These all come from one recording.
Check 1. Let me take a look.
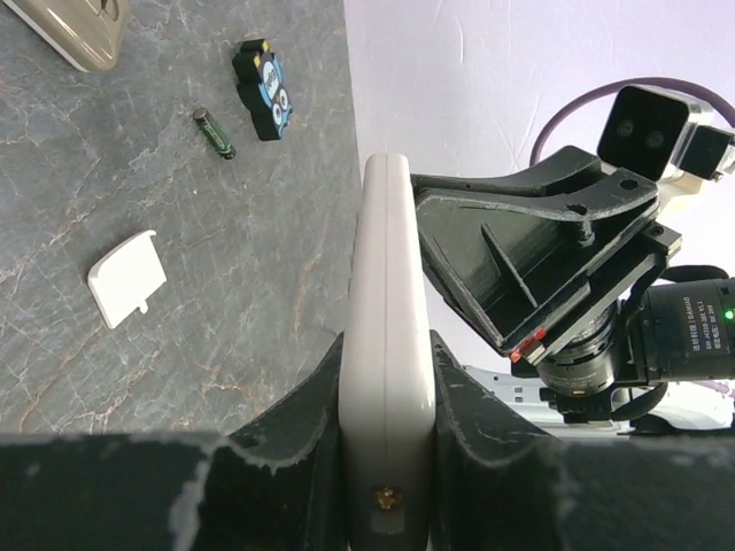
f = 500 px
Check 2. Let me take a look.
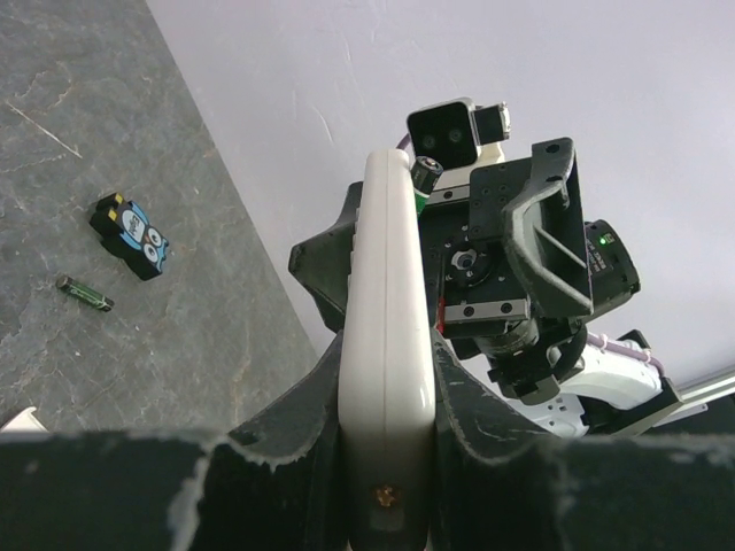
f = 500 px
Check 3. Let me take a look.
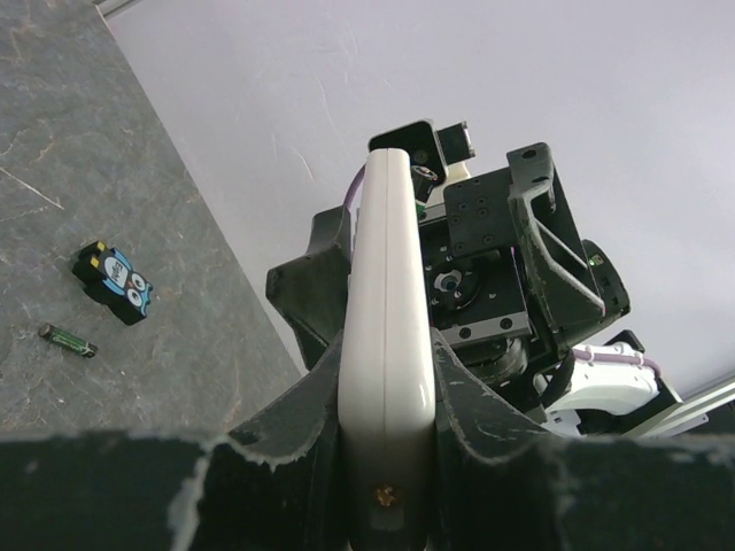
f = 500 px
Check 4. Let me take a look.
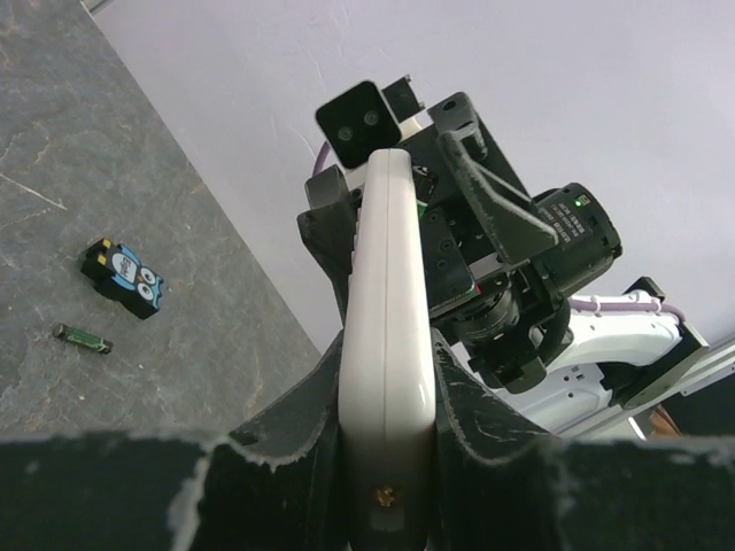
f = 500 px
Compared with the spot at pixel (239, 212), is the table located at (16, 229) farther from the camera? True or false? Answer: false
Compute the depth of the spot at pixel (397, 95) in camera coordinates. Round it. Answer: 29 cm
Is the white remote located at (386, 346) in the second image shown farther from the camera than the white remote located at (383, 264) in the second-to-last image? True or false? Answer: false
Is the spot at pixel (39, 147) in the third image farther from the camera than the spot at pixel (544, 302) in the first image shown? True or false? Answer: true
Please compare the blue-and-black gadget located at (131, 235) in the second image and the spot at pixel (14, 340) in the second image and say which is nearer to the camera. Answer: the spot at pixel (14, 340) in the second image
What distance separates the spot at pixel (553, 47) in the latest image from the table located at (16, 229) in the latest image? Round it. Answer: 72 cm
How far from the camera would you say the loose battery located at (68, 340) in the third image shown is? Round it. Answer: 37 cm
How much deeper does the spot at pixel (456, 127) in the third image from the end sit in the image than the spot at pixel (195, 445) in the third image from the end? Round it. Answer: 27 cm
